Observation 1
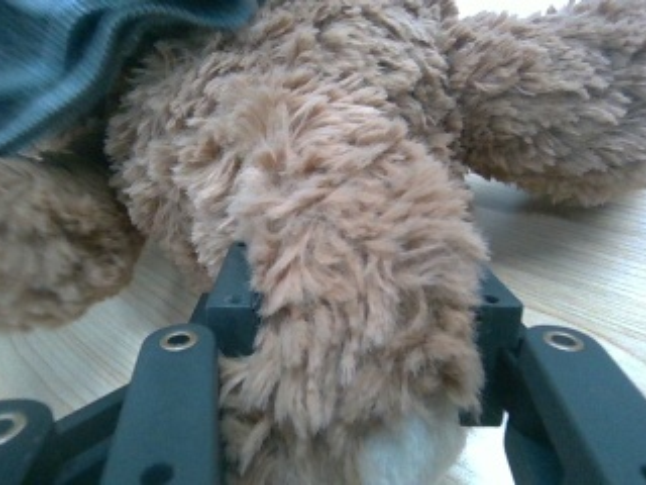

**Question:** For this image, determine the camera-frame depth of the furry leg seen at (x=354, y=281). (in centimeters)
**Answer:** 7.4 centimeters.

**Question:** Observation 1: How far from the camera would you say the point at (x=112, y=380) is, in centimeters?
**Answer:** 18.2 centimeters.

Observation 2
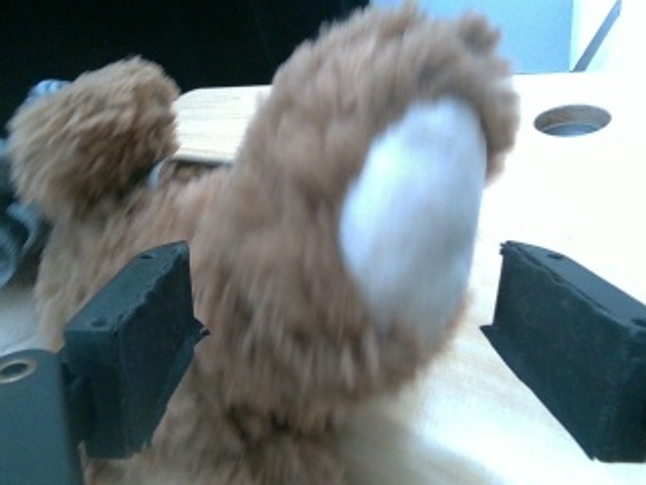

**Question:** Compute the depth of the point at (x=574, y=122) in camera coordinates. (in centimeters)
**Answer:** 33.3 centimeters.

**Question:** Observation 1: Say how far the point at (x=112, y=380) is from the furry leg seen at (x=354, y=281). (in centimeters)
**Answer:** 15.3 centimeters.

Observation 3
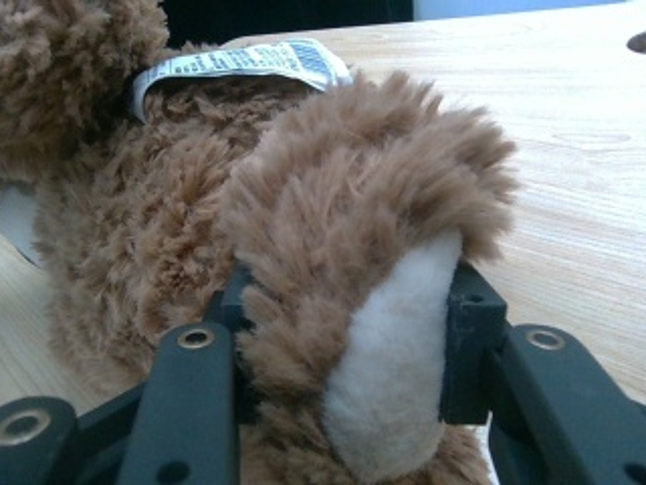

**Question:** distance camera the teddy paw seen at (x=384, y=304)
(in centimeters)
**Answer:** 7.8 centimeters.

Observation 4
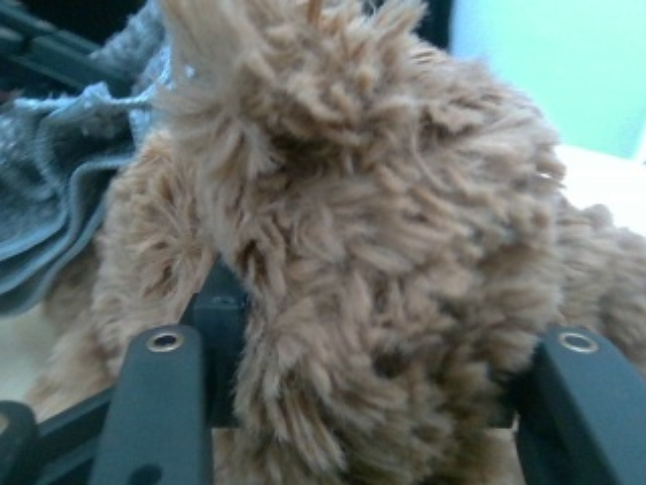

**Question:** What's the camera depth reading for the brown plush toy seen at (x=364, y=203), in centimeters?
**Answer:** 6.9 centimeters.

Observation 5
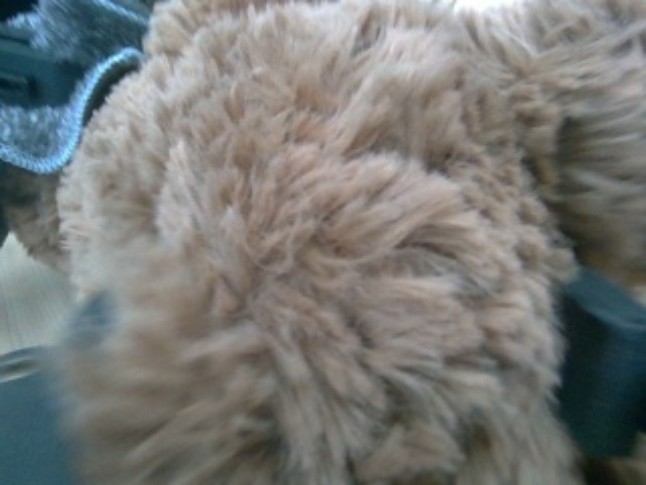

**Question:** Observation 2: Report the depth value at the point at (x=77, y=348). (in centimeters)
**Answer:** 6.5 centimeters.

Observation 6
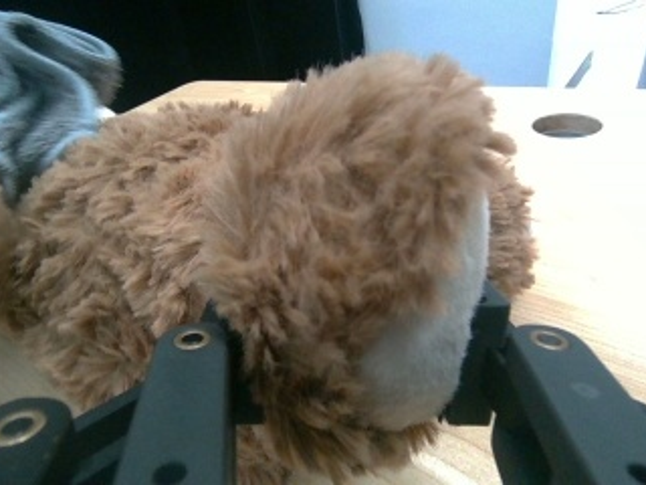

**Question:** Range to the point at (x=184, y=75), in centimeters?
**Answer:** 145.8 centimeters.

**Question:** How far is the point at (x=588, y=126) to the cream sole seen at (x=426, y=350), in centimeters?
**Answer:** 36.4 centimeters.

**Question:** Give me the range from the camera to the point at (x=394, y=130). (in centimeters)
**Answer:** 7.0 centimeters.

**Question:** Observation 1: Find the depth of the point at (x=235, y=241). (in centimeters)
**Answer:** 9.0 centimeters.

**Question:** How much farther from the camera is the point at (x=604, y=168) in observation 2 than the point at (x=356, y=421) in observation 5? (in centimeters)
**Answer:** 21.8 centimeters.

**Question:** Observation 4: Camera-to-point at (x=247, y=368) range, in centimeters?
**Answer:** 7.3 centimeters.

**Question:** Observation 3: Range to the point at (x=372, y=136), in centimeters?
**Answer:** 8.2 centimeters.

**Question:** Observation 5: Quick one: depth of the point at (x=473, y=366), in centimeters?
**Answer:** 6.9 centimeters.

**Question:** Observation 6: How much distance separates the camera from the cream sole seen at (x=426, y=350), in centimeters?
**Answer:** 7.0 centimeters.

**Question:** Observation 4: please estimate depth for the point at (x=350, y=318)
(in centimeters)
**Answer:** 6.8 centimeters.

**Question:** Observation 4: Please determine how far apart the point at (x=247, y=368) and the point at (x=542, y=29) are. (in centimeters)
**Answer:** 182.4 centimeters.

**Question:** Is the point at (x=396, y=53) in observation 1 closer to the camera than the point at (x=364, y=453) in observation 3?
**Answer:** No.

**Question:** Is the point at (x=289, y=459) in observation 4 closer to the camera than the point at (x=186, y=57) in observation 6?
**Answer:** Yes.

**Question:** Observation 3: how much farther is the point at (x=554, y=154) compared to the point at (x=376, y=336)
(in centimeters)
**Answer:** 17.0 centimeters.

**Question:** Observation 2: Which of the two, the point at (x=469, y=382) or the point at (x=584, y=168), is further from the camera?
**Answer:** The point at (x=584, y=168).

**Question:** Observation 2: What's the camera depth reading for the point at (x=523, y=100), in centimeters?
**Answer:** 37.8 centimeters.

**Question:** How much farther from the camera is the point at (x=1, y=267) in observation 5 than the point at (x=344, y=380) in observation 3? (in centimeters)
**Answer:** 20.4 centimeters.

